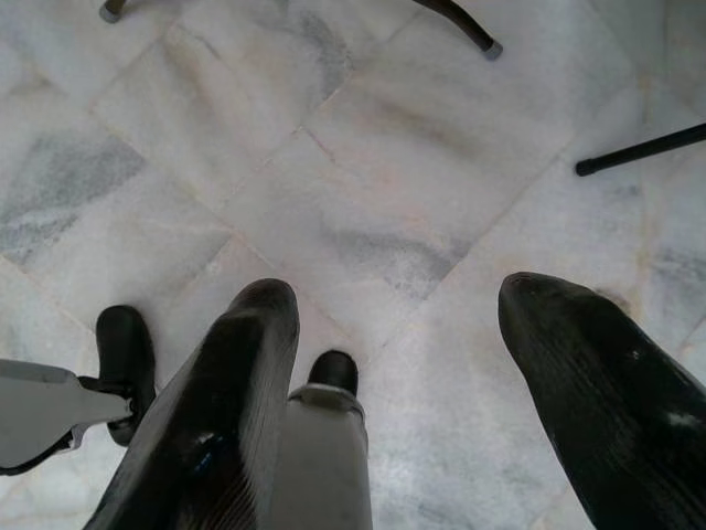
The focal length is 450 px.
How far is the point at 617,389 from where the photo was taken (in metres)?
0.060

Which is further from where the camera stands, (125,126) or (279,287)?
(125,126)

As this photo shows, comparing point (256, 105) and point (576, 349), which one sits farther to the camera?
point (256, 105)

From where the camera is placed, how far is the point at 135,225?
26.49 inches

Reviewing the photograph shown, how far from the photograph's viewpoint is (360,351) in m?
0.652

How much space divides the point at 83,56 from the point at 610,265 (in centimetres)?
89.9

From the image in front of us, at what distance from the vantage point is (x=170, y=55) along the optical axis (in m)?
0.715

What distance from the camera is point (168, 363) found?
0.645 m

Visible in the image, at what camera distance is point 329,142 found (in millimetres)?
694

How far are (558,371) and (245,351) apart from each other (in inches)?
2.04

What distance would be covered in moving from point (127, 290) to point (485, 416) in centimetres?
55.9

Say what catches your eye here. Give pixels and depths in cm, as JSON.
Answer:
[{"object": "tiled floor", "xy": [363, 178], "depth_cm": 68.7}]

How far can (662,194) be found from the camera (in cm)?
69.3

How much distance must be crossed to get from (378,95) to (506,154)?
222mm

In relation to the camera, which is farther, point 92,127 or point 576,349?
point 92,127

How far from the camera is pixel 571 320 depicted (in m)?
0.072

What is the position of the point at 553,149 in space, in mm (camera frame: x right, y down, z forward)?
(314, -179, 699)

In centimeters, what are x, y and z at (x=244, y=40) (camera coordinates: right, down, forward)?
(-18.0, -36.3, 71.9)
